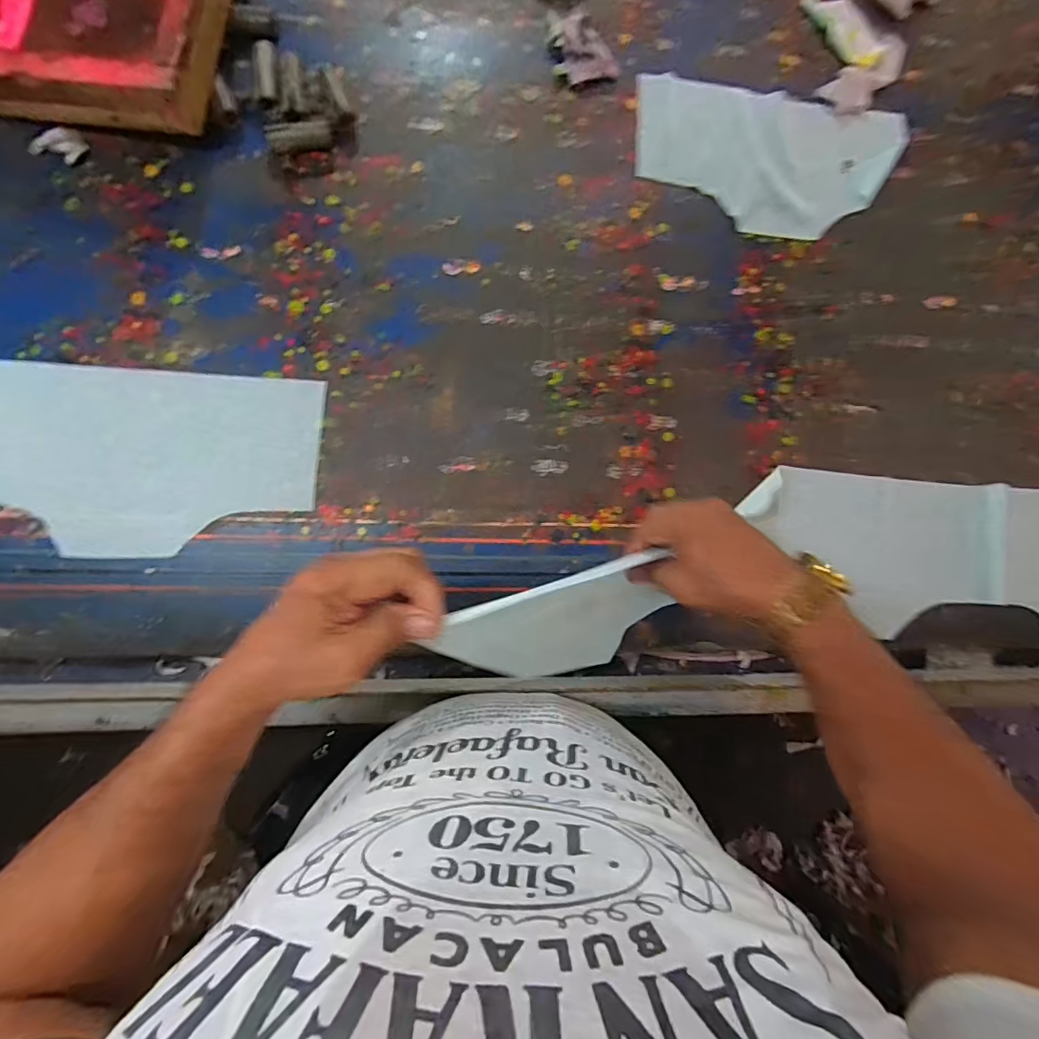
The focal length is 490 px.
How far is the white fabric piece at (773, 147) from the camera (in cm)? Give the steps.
Edges: (636, 97), (909, 141)
True size ≈ 29.8 cm
Size in the image = √((909 − 636)² + (141 − 97)²) = 277 px
Depth = focal length × true size / size in the image = 490 × 29.8 / 277 = 52.7 cm
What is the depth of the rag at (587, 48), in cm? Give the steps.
Edges: (579, 7), (579, 89)
True size ≈ 8.6 cm
Size in the image = 89 − 7 = 82 px
Depth = focal length × true size / size in the image = 490 × 8.6 / 82 = 51.4 cm
